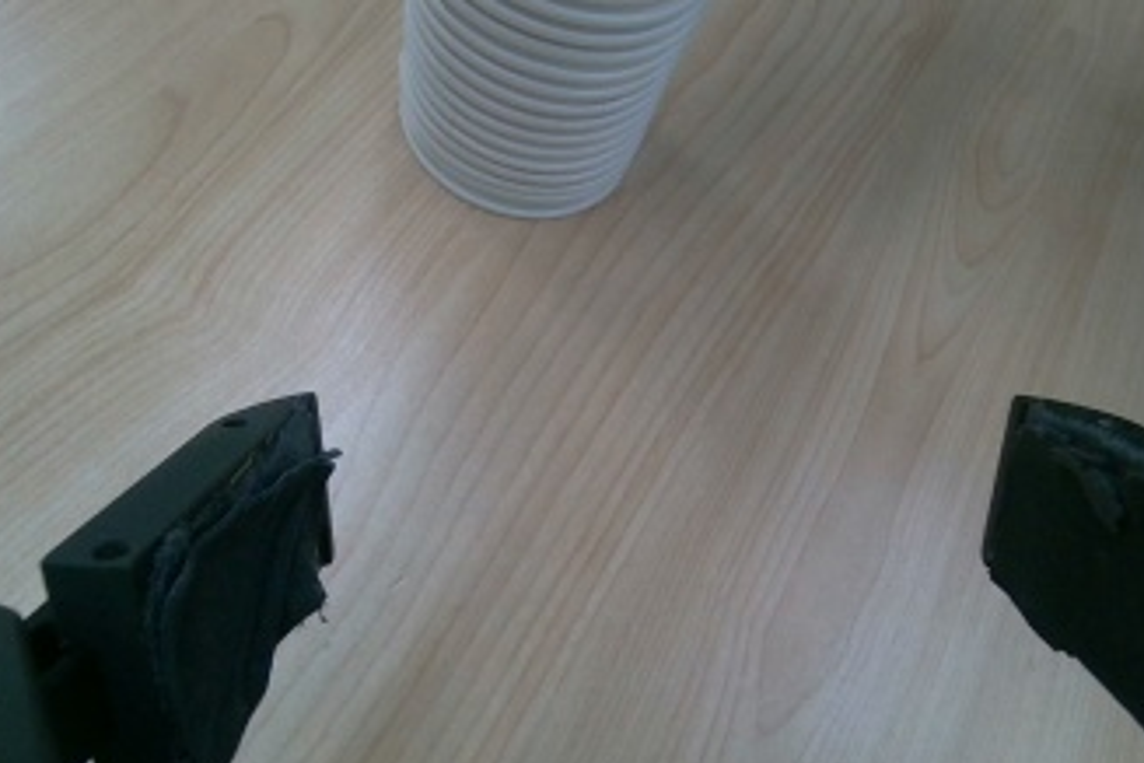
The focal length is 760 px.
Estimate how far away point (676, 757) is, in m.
0.18
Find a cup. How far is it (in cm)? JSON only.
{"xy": [533, 75], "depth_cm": 17.3}
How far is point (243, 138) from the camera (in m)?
0.21
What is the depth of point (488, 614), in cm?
18.0
